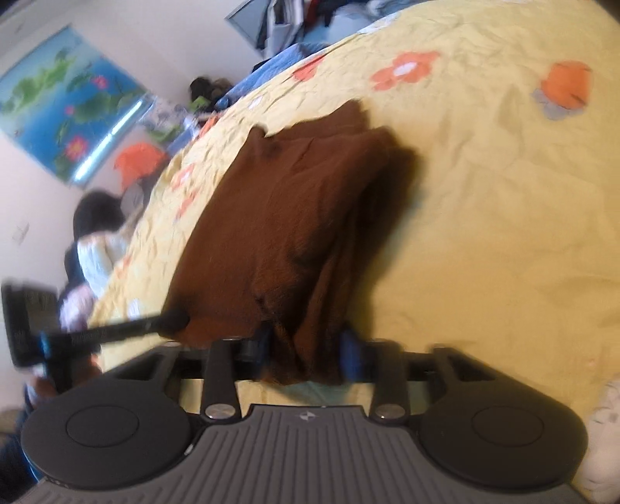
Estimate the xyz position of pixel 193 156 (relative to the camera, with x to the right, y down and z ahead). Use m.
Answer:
(-0.314, -0.288, 0.720)

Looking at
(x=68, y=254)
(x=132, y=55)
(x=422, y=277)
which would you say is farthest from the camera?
(x=132, y=55)

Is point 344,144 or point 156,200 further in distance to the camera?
point 156,200

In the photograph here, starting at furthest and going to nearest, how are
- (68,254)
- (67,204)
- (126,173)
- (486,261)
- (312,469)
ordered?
(67,204), (126,173), (68,254), (486,261), (312,469)

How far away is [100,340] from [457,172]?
29.4cm

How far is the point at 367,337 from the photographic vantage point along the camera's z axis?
15.3cm

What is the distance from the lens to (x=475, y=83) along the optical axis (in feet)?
0.618

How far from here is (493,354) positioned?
104 mm

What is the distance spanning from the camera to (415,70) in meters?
0.259

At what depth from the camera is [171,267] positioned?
406 mm

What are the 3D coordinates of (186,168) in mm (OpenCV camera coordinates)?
(-325, -249, 703)

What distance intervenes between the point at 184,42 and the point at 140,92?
0.666m

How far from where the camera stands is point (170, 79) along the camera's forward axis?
2.269 m

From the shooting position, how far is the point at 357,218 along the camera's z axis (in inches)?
7.07

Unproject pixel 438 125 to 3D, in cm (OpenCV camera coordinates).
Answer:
(10.7, -10.9, 19.8)

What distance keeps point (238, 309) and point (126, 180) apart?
165.3cm

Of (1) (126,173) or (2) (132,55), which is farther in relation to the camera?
(2) (132,55)

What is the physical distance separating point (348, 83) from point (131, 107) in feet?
8.522

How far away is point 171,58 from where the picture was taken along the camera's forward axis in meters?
2.206

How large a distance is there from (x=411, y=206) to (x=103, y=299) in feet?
2.504

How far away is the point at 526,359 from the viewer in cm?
9.1

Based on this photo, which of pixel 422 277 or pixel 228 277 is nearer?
pixel 422 277

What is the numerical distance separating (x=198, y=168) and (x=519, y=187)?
0.620 meters
